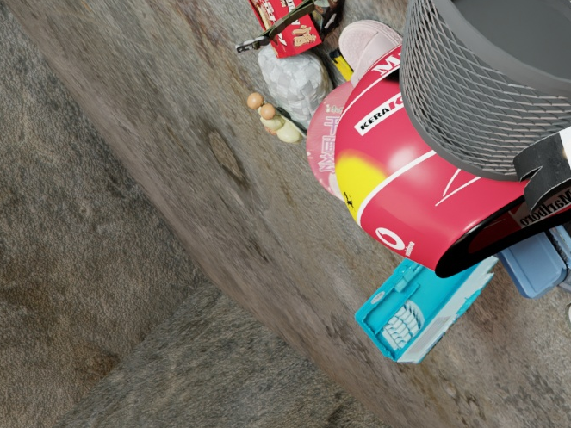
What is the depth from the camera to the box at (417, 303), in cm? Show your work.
Opposite edges: (492, 256), (397, 362)
True size across the line of sight ≈ 20.4 cm
Size in pixels = √((492 − 397)² + (362 − 256)²) = 142 px
Focal length ≈ 790 px
Depth = focal length × true size ÷ size in pixels = 790 × 20.4 ÷ 142 = 113.5 cm
